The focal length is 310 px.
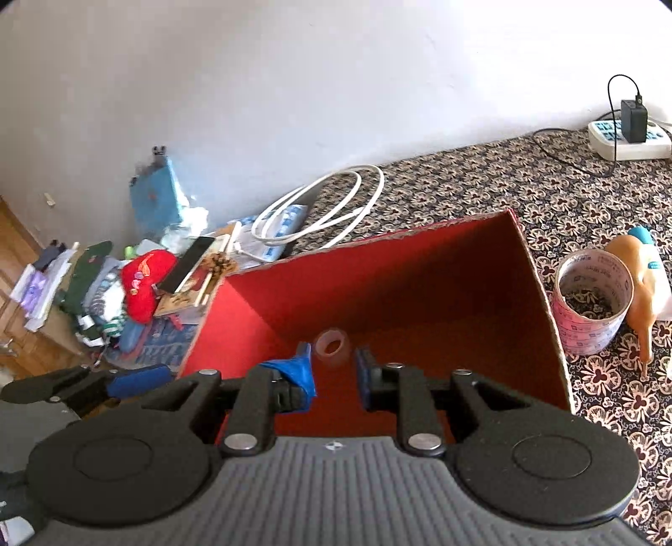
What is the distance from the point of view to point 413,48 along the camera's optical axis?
0.434 meters

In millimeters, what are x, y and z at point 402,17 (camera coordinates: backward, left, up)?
(-394, -115, 438)

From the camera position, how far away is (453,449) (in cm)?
5.5

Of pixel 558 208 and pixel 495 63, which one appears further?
pixel 495 63

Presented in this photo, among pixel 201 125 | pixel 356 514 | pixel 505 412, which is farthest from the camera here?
pixel 201 125

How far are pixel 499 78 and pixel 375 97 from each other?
24.1 cm

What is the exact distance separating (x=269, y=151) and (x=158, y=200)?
1.175 ft

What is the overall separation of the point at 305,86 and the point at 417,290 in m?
0.481

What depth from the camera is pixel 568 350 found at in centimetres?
22.7

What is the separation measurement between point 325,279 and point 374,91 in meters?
0.420

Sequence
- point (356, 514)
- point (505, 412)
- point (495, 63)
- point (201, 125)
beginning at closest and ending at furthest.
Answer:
1. point (356, 514)
2. point (505, 412)
3. point (495, 63)
4. point (201, 125)

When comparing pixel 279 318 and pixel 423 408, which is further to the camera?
pixel 279 318

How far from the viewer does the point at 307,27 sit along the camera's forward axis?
444 mm

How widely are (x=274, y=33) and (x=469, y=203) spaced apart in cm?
47.7

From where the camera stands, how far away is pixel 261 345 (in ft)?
1.187

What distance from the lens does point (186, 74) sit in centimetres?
55.2

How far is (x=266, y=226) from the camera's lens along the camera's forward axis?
2.076 feet

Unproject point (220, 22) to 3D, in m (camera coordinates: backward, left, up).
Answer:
(-0.451, 0.235, 0.512)

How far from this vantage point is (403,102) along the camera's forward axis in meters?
0.518

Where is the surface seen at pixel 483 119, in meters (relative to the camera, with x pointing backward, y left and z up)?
(-0.493, -0.279, 0.292)

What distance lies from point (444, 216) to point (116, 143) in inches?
37.06

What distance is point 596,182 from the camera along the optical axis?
1.075ft
